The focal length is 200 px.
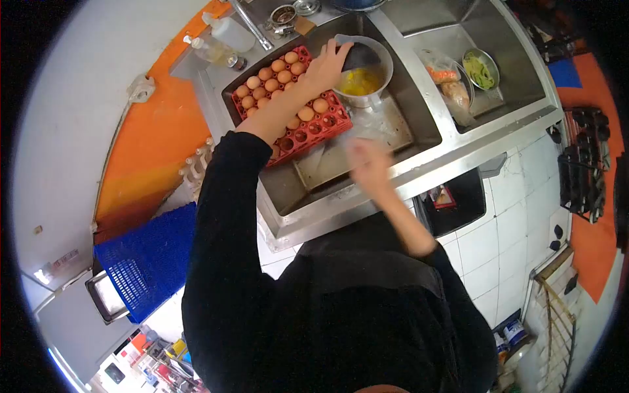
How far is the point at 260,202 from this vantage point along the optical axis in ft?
1.866

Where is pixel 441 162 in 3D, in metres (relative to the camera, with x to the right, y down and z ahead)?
(0.310, -0.105, 0.453)

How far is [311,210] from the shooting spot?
555 mm

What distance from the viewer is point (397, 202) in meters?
0.397

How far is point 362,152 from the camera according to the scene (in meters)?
0.781

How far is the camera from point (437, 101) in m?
0.402

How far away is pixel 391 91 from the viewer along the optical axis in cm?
65.9

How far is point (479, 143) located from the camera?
0.418m

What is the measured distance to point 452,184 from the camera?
948mm

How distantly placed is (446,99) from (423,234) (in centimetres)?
49.4

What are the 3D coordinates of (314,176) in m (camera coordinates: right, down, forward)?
(-0.030, -0.106, 0.815)

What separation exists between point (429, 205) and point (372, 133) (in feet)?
1.773

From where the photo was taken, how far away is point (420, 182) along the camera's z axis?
1.459 ft

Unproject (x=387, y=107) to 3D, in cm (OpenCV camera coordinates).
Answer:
(25.6, -37.0, 69.5)
